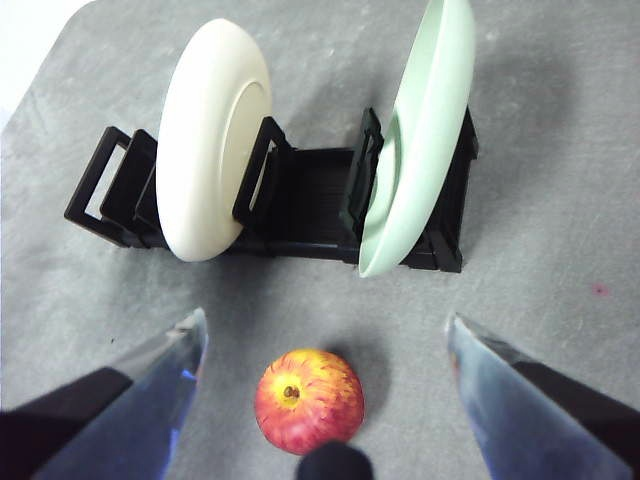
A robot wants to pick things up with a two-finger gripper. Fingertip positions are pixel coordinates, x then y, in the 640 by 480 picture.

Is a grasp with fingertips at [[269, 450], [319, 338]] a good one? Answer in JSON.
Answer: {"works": true}

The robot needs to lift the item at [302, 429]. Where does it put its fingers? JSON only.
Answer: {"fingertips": [[295, 470], [328, 339]]}

